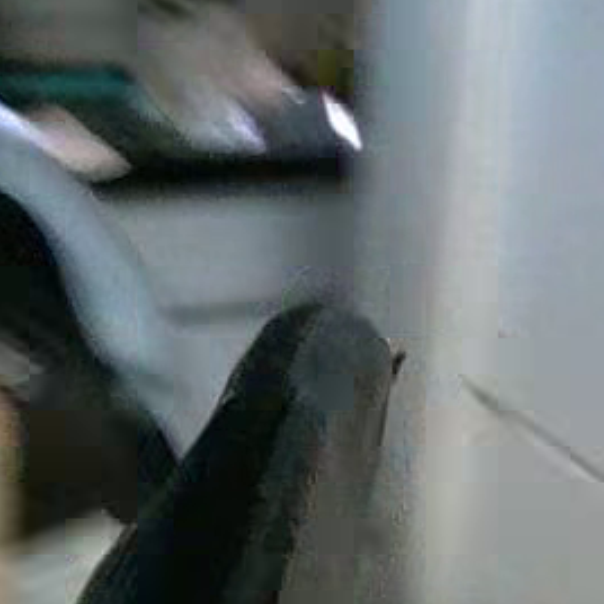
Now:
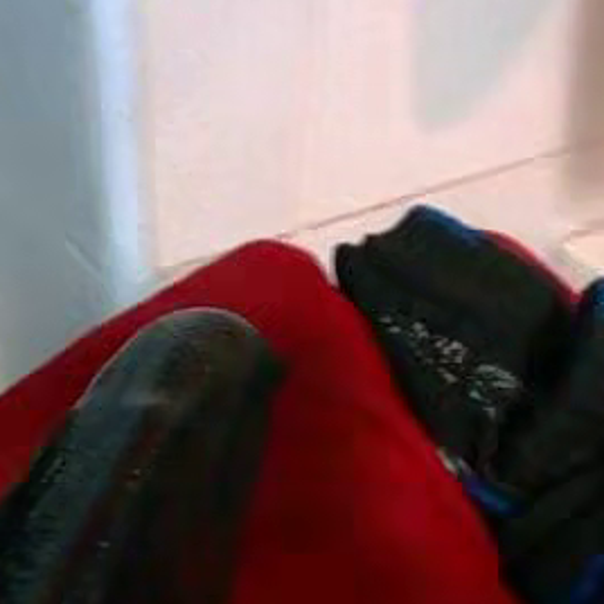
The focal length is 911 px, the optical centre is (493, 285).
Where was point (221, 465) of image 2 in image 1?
on the gripper
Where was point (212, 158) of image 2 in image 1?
out of view
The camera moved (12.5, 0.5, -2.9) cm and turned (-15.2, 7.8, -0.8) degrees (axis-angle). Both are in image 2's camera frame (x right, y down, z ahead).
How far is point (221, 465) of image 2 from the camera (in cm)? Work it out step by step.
In image 1: it moves with the camera, so can't triangulate
Depth by eye ≈ 8.1 cm
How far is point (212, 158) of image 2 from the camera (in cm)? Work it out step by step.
In image 1: out of view, so can't triangulate
Depth by eye ≈ 29.4 cm
